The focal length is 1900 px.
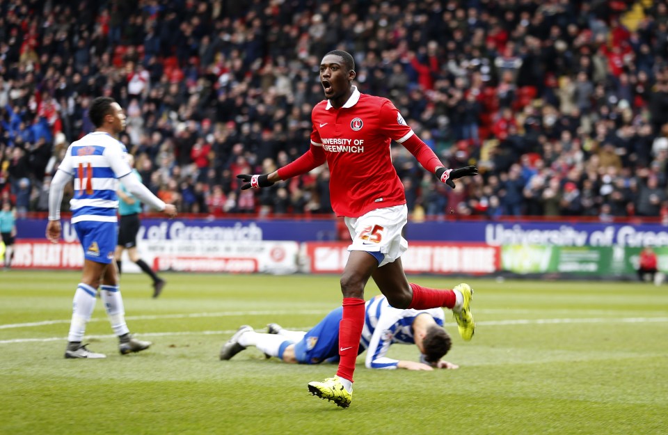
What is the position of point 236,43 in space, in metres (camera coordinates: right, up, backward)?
(-3.18, 5.70, -62.19)

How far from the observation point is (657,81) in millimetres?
52062

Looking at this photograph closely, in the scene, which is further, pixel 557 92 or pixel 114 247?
pixel 557 92

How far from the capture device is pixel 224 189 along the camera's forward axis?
54.3m

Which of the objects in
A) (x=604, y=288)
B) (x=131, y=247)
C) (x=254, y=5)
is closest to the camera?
(x=131, y=247)

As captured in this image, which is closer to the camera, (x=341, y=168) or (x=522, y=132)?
(x=341, y=168)

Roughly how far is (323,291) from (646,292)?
740cm

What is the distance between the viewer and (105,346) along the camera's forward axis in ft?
61.7

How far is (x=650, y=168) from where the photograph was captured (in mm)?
48531

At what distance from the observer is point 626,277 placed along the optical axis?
162 ft

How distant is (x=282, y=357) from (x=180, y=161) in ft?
131

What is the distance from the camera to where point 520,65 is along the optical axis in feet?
178

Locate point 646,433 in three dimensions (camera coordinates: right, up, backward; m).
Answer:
(1.75, -1.20, -10.59)

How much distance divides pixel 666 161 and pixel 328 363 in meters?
32.7

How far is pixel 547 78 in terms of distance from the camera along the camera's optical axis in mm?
54031

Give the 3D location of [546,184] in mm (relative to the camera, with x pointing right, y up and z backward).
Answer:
(5566, 875, -49656)

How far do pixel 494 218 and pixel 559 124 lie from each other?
323cm

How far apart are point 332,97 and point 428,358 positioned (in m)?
3.56

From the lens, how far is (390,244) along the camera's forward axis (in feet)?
42.1

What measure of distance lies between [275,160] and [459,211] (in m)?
6.31

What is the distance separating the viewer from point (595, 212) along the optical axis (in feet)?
161

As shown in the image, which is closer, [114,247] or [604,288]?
[114,247]

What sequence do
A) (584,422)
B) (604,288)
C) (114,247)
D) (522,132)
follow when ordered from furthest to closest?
(522,132), (604,288), (114,247), (584,422)
